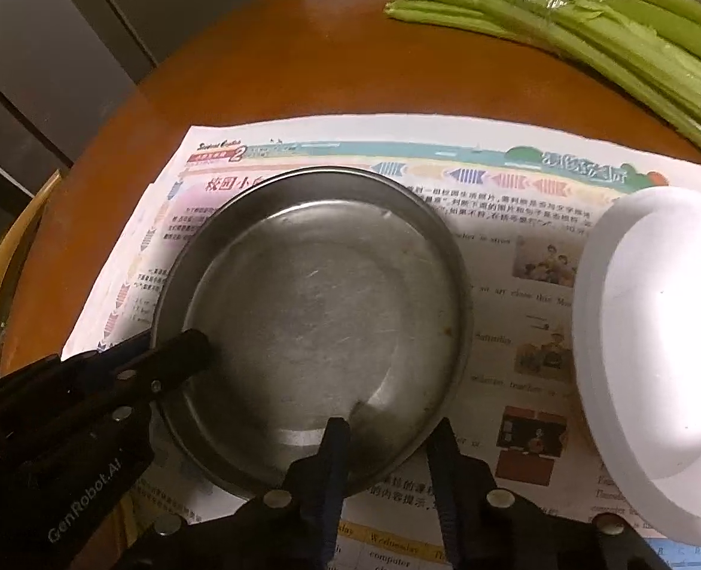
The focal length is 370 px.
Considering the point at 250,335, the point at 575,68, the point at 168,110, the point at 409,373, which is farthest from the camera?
the point at 168,110

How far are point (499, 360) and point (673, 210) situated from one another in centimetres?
8.3

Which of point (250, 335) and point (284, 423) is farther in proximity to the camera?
point (250, 335)

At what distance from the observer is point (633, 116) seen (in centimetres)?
16.2

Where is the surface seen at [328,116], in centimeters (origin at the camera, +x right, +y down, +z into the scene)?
(-1.6, -10.8, 21.8)

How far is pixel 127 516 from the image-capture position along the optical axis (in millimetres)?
130

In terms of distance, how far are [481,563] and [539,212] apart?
14.2cm

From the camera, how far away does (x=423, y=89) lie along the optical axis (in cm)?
21.0

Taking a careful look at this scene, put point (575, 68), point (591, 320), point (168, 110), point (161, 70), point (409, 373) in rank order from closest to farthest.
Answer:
point (591, 320)
point (409, 373)
point (575, 68)
point (168, 110)
point (161, 70)

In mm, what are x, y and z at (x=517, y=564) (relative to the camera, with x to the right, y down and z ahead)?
(29, 50, 47)

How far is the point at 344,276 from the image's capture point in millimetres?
156

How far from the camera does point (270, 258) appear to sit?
0.561 feet

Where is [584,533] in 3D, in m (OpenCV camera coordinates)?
(0.052, 0.055, 0.055)

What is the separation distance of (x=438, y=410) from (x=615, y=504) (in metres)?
0.079

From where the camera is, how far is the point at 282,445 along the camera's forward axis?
133mm

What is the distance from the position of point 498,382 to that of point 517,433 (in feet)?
0.066

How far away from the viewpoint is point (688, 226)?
78 millimetres

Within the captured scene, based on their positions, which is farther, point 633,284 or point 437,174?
point 437,174

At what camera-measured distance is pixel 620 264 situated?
0.255ft

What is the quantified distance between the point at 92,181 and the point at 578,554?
43.8 cm

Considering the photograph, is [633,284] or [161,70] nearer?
[633,284]

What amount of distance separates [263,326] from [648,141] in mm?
236

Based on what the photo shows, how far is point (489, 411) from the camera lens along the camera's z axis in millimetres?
118
